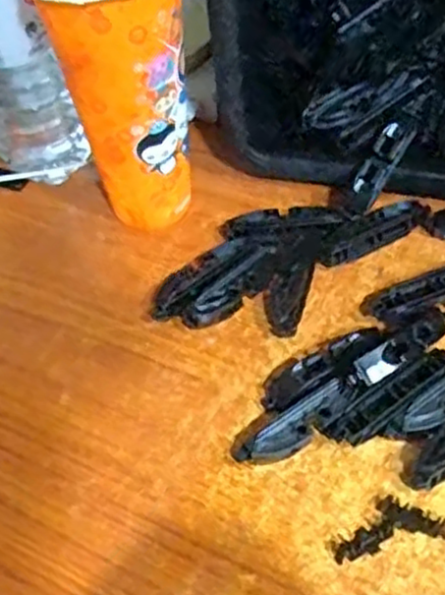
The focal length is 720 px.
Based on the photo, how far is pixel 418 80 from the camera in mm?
475

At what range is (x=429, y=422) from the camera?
1.233 feet

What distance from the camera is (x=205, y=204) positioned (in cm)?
51.2

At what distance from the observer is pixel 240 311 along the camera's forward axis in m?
0.45

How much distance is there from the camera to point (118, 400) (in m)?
0.42

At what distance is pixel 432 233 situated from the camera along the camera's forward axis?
47.3cm

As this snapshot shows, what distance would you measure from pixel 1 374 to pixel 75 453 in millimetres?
73

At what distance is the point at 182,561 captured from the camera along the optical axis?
355 mm

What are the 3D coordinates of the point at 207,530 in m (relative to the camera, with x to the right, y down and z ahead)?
(-0.007, 0.118, 0.363)

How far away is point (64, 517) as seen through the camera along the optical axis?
1.240 ft

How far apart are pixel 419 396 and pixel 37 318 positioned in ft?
0.79

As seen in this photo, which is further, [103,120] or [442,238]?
[442,238]

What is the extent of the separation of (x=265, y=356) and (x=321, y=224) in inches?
4.05

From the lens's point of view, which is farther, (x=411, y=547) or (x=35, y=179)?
(x=35, y=179)

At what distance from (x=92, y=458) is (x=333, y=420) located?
133mm

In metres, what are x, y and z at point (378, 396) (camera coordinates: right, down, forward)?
(0.084, 0.054, 0.387)

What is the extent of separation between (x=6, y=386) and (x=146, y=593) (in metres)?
0.15

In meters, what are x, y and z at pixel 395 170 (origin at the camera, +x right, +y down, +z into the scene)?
(0.113, -0.083, 0.473)

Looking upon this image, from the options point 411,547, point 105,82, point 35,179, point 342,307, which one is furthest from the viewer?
point 35,179

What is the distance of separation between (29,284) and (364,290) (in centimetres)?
22.0

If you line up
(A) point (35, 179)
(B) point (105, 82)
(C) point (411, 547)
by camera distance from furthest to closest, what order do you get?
1. (A) point (35, 179)
2. (B) point (105, 82)
3. (C) point (411, 547)

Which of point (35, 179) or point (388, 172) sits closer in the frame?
point (388, 172)

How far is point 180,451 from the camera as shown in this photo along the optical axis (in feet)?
1.28
